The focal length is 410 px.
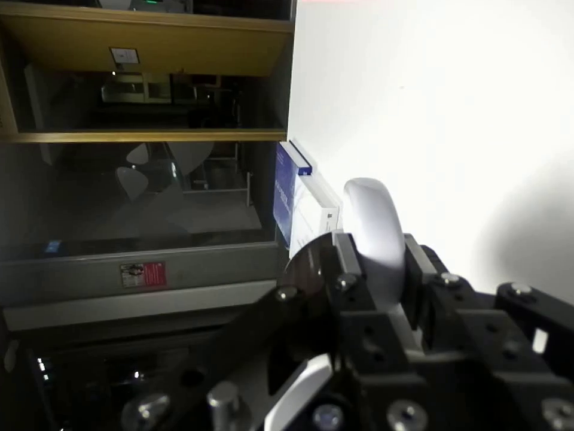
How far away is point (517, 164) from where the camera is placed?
1.246 feet

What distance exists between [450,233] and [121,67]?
428.6 centimetres

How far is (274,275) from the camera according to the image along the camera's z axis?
480.2cm

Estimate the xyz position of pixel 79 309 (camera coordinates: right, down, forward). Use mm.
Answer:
(-2169, 987, 4331)

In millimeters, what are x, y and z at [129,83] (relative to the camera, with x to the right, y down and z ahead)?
(-2087, -1750, 5481)

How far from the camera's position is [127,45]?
12.076 ft

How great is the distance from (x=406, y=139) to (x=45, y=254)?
14.531ft

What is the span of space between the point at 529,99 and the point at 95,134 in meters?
3.78

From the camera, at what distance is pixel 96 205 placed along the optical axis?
4729mm

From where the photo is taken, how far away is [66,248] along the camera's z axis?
426.1 centimetres

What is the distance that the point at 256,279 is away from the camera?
476.1 cm

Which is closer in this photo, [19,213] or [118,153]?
[19,213]

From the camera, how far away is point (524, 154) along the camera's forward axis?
370 mm

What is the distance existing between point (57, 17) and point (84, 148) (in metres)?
1.85

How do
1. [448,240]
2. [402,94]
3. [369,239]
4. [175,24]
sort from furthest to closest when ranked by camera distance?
[175,24] > [402,94] > [448,240] > [369,239]

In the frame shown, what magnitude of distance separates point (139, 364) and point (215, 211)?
209.9 cm

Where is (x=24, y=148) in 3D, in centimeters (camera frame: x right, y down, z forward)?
(-270.6, -69.5, 429.3)

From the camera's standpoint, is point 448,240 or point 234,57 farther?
point 234,57

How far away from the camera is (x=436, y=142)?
0.50 metres

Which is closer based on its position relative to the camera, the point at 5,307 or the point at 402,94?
the point at 402,94

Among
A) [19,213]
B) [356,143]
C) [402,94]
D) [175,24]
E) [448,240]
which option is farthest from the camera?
[19,213]

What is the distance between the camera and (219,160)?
5.91m

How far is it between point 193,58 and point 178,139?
856 millimetres
